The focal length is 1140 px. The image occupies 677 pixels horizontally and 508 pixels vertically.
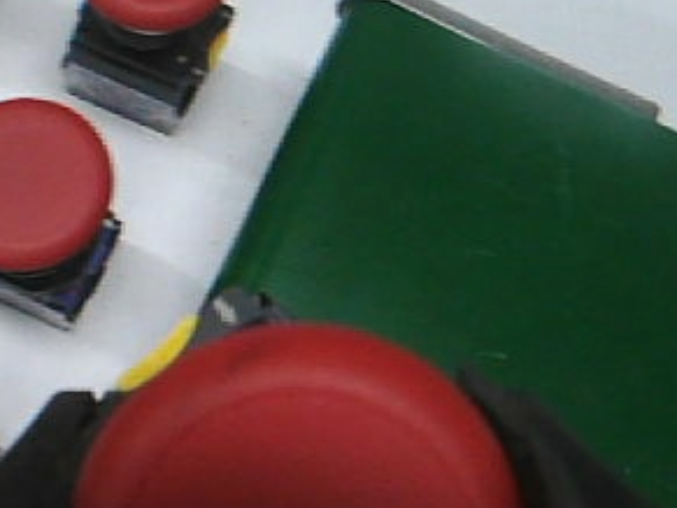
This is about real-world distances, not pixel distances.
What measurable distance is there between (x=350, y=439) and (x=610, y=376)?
0.175 m

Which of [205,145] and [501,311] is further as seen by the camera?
[205,145]

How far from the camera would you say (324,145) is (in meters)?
0.261

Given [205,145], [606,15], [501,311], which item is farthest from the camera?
[606,15]

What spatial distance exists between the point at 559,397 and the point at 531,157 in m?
0.056

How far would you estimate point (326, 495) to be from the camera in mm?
95

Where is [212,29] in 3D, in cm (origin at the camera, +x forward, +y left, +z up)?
(29.4, 3.3, 5.9)

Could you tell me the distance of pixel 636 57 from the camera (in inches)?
14.28

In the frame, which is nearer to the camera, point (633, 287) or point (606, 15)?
point (633, 287)

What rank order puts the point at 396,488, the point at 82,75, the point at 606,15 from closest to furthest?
the point at 396,488
the point at 82,75
the point at 606,15

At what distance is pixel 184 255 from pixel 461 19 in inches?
4.00

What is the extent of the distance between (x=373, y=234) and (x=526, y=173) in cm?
4.0

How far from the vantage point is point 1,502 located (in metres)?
0.095

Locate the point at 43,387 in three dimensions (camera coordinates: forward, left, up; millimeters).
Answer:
(302, 79, -36)

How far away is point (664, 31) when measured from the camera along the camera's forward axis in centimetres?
36.7

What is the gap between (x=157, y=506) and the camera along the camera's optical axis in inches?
3.71

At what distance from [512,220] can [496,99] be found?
0.030 m

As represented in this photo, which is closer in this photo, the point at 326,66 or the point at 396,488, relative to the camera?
the point at 396,488

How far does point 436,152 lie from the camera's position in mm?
265

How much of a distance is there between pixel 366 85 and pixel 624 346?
0.083 metres

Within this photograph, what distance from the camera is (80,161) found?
0.241 metres

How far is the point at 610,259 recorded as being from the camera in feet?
0.877

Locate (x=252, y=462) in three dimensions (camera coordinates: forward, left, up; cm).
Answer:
(9.5, 0.7, -1.7)
